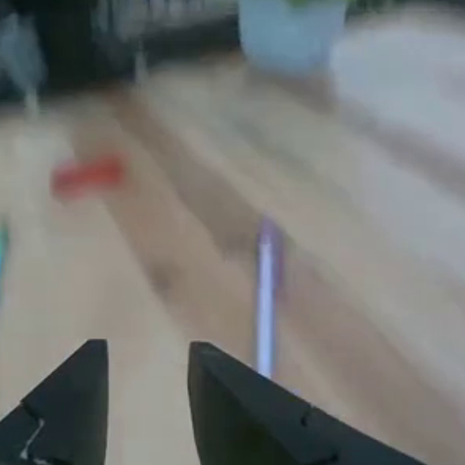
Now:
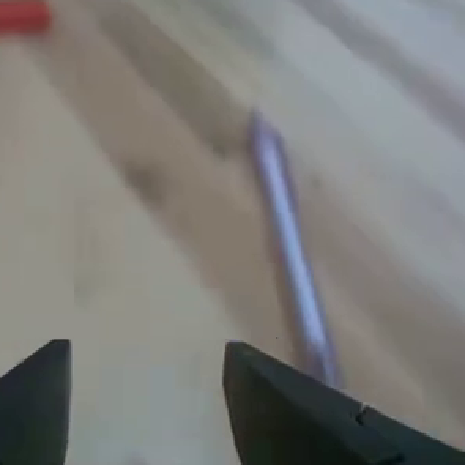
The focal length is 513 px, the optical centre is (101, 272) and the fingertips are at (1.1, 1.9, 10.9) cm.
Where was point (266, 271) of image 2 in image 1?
[245, 341]
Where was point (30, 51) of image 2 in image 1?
[104, 195]
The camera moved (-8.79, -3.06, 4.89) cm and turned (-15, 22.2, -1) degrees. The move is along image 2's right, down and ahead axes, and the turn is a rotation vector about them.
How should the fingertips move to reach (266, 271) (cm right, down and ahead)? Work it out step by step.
In image 1: (245, 341)
Lens distortion: small
Corrected for the turn = (245, 341) rotated by (15, -22.2, 1) degrees = (41, 205)
Disparity in x = 41 - 266 = -225 px
Pixels from centre = 41 - 101 = -60 px
Depth = (focal length * move right - pixels from centre * move ahead) / disparity = (513 * (-8.79) - (-60) * 4.89) / (-225) = (-4509.27 - (-293.4)) / (-225) = -4215.87 / (-225) = 18.7 cm
Right of the camera = (x - centre x) * depth / focal length = (266 - 101) * 18.7 / 513 = 6.0 cm
Down from the camera = (y - centre y) * depth / focal length = (271 - 272) * 18.7 / 513 = 0.0 cm
From the fingertips = (right, down, depth) - fingertips = (6.0, 0.0, 18.7) - (1.1, 1.9, 10.9) = (4.9, -1.9, 7.8) cm
Is that point where the fingertips would close? no
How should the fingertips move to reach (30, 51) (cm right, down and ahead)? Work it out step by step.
In image 1: (104, 195)
Lens distortion: small
Corrected for the turn = (104, 195) rotated by (15, -22.2, 1) degrees = (-112, 32)
Disparity in x = -112 - 30 = -142 px
Pixels from centre = -112 - 101 = -213 px
Depth = (focal length * move right - pixels from centre * move ahead) / disparity = (513 * (-8.79) - (-213) * 4.89) / (-142) = (-4509.27 - (-1041.57)) / (-142) = -3467.7 / (-142) = 24.4 cm
Right of the camera = (x - centre x) * depth / focal length = (30 - 101) * 24.4 / 513 = -3.4 cm
Down from the camera = (y - centre y) * depth / focal length = (51 - 272) * 24.4 / 513 = -10.5 cm
From the fingertips = (right, down, depth) - fingertips = (-3.4, -10.5, 24.4) - (1.1, 1.9, 10.9) = (-4.5, -12.4, 13.5) cm
Is that point where the fingertips would close? no
